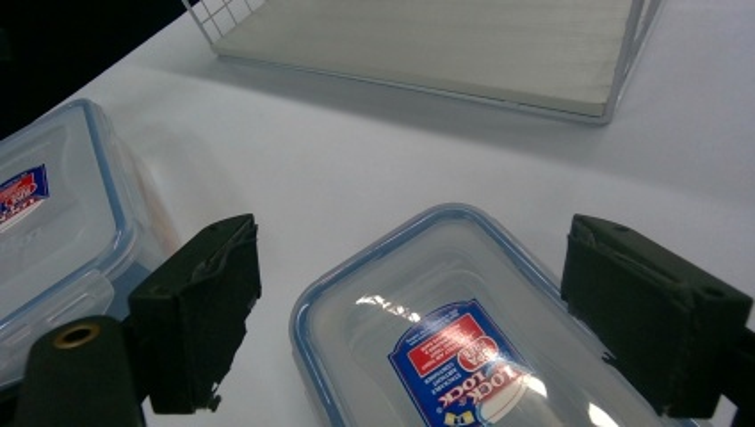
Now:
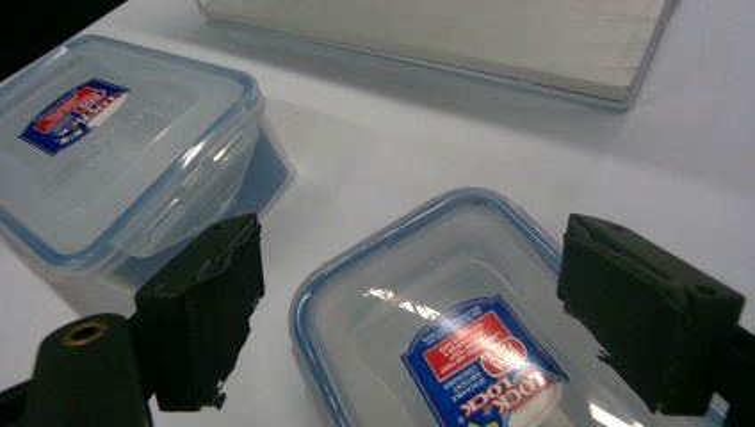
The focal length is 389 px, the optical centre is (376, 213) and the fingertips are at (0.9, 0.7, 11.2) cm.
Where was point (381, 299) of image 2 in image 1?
[372, 306]
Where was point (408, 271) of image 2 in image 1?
[395, 280]
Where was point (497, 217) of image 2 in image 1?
[476, 230]
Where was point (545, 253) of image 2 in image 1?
[517, 261]
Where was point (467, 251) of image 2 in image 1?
[447, 261]
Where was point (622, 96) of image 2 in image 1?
[599, 112]
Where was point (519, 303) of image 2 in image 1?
[495, 306]
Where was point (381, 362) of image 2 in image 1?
[371, 361]
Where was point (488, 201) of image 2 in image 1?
[468, 216]
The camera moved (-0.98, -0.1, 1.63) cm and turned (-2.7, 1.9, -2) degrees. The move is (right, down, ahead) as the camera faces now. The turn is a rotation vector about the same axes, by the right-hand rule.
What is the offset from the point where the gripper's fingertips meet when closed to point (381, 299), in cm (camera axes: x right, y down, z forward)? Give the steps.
In image 1: (372, 306)
Lens distortion: small
Without the rotation = (372, 306) rotated by (2.7, -1.9, 2) degrees = (356, 286)
Shift in x = 356 - 381 = -25 px
Pixels from centre = 356 - 376 = -20 px
Depth = (focal length * move right - pixels from centre * move ahead) / shift = (389 * (-0.98) - (-20) * 1.63) / (-25) = (-381.22 - (-32.6)) / (-25) = -348.62 / (-25) = 13.9 cm
Right of the camera = (x - centre x) * depth / focal length = (381 - 376) * 13.9 / 389 = 0.2 cm
Down from the camera = (y - centre y) * depth / focal length = (299 - 213) * 13.9 / 389 = 3.1 cm
From the fingertips = (right, down, depth) - fingertips = (0.2, 3.1, 13.9) - (0.9, 0.7, 11.2) = (-0.7, 2.4, 2.7) cm
Is that point where the fingertips would close? no
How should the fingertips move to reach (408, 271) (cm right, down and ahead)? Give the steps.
In image 1: (395, 280)
Lens distortion: small
Without the rotation = (395, 280) rotated by (2.7, -1.9, 2) degrees = (380, 262)
Shift in x = 380 - 408 = -28 px
Pixels from centre = 380 - 376 = 4 px
Depth = (focal length * move right - pixels from centre * move ahead) / shift = (389 * (-0.98) - 4 * 1.63) / (-28) = (-381.22 - 6.52) / (-28) = -387.74 / (-28) = 13.8 cm
Right of the camera = (x - centre x) * depth / focal length = (408 - 376) * 13.8 / 389 = 1.1 cm
Down from the camera = (y - centre y) * depth / focal length = (271 - 213) * 13.8 / 389 = 2.1 cm
From the fingertips = (right, down, depth) - fingertips = (1.1, 2.1, 13.8) - (0.9, 0.7, 11.2) = (0.2, 1.4, 2.6) cm
Is that point where the fingertips would close? no
